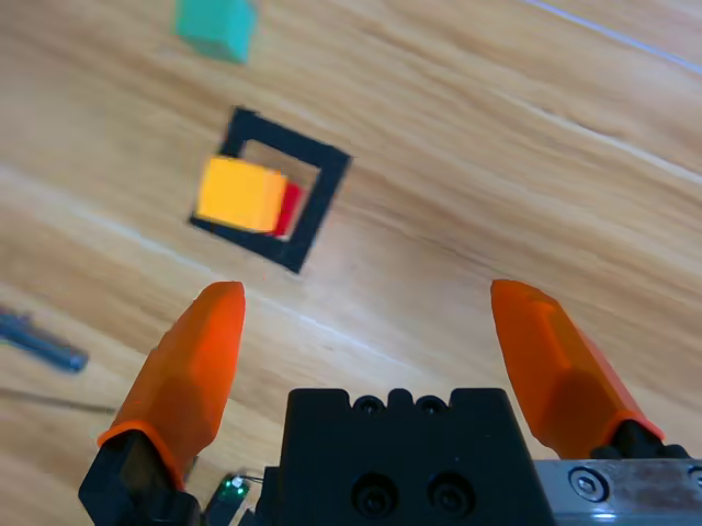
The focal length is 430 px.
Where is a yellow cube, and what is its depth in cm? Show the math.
Position in the image: (242, 192)
Edges: (201, 184), (281, 203)
Size in pixels = √((281 - 201)² + (203 - 184)²) = 82 px
True size ≈ 5.1 cm
Depth = focal length · true size / size in pixels = 430 · 5.1 / 82 = 26.7 cm
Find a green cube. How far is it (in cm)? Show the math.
Position in the image: (215, 26)
Edges: (177, 21), (253, 32)
Size in pixels = √((253 - 177)² + (32 - 21)²) = 77 px
True size ≈ 5.5 cm
Depth = focal length · true size / size in pixels = 430 · 5.5 / 77 = 30.7 cm
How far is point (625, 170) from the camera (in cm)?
31.3
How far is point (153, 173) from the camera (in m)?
0.354
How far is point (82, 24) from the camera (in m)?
0.352
